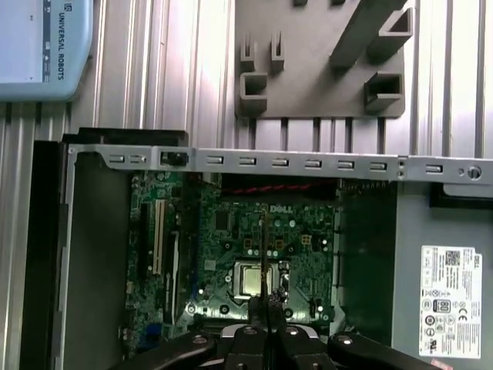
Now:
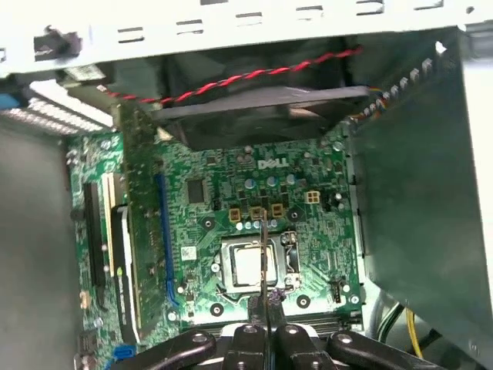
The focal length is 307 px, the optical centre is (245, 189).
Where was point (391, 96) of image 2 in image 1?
[366, 188]
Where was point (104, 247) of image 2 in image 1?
[150, 252]
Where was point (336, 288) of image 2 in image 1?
[313, 307]
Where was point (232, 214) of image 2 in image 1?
[246, 242]
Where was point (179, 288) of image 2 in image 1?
[200, 290]
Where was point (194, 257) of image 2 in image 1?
[213, 269]
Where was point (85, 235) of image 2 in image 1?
[136, 240]
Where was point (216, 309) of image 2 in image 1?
[223, 309]
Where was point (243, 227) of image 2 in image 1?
[252, 252]
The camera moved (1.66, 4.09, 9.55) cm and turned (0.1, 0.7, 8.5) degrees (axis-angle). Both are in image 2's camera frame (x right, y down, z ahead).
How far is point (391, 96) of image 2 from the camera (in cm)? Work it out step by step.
Same point in image 1: (366, 188)
Lens distortion: small
Corrected for the turn = (366, 188) rotated by (-0.1, -0.7, -8.5) degrees = (360, 171)
Disparity in y = 171 − 96 = 75 px
Pixels from centre = 171 − 189 = -18 px
Depth = (focal length × move down − pixels from centre × move ahead) ÷ disparity = (307 × 4.09 − (-18) × 9.55) ÷ 75 = (1255.63 − (-171.9)) ÷ 75 = 1427.53 ÷ 75 = 19.0 cm
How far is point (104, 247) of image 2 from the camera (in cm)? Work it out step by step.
Same point in image 1: (150, 252)
Lens distortion: small
Corrected for the turn = (150, 252) rotated by (-0.1, -0.7, -8.5) degrees = (156, 266)
Disparity in x = 156 − 104 = 52 px
Pixels from centre = 156 − 245 = -89 px
Depth = (focal length × move right − pixels from centre × move ahead) ÷ disparity = (307 × 1.66 − (-89) × 9.55) ÷ 52 = (509.62 − (-849.95)) ÷ 52 = 1359.57 ÷ 52 = 26.1 cm
